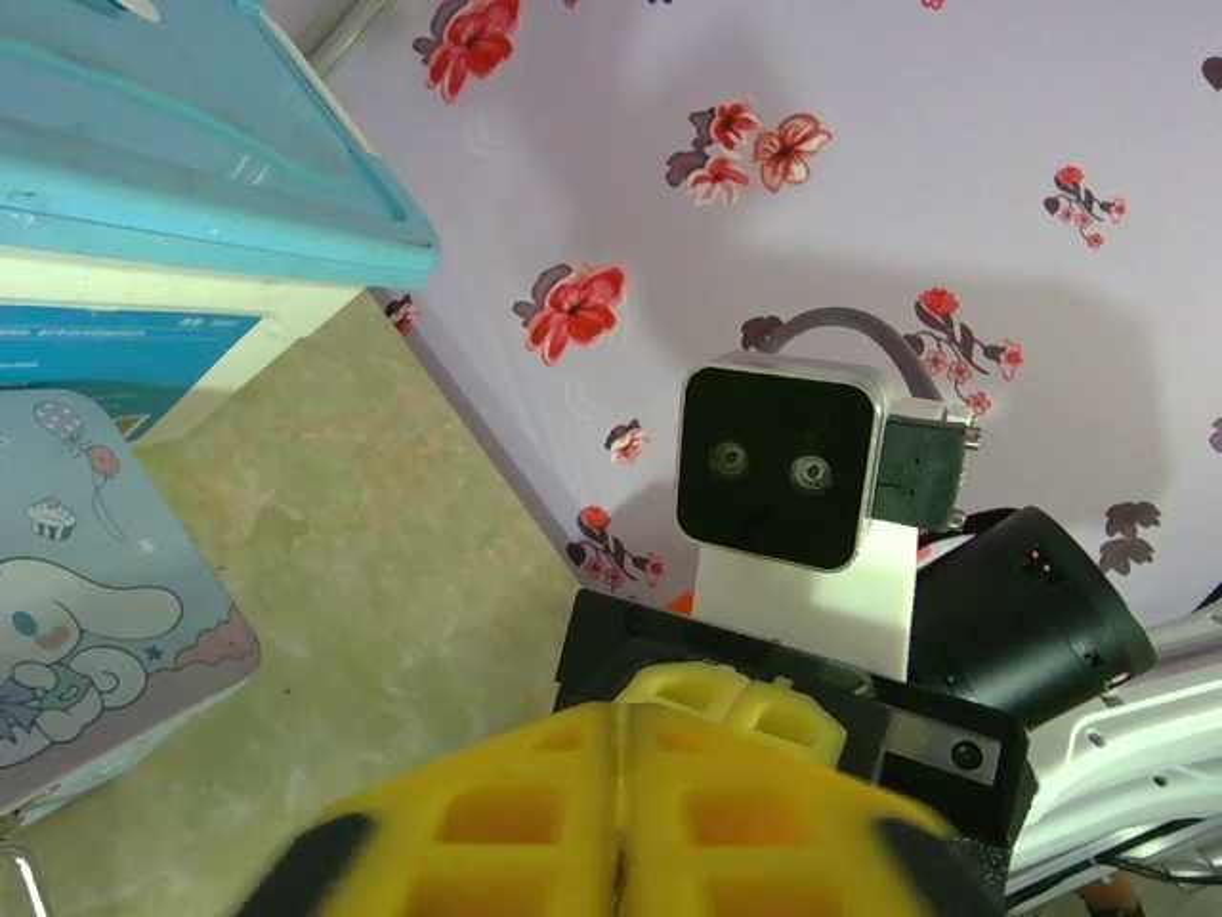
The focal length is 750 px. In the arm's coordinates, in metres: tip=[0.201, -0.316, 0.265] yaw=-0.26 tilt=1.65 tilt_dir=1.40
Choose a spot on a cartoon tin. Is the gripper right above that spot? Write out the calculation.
Cartoon tin: pixel (77, 593)
Going straight down, the gripper lands: below the image
Error right in the image ≈ -0.067 m
Error up in the image ≈ 0.121 m
Image right, in the arm's axes = (cos(yaw), sin(yaw)) = (cos(-0.26), sin(-0.26)) = (0.966, -0.257)
Image up, in the arm's axes = (-sin(yaw), cos(yaw)) = (0.257, 0.966)
Move = error right × image right + error up × image up = -0.067 × (0.966, -0.257) + 0.121 × (0.257, 0.966) = (-0.034, 0.134) m
Goal = tip + move = (0.201, -0.316) + (-0.034, 0.134) = (0.167, -0.182) m
Length of the move = √((-0.034)² + 0.134²) = 0.138 m
Lined up (within 0.02 m)? 0.138 ≥ 0.02, so no
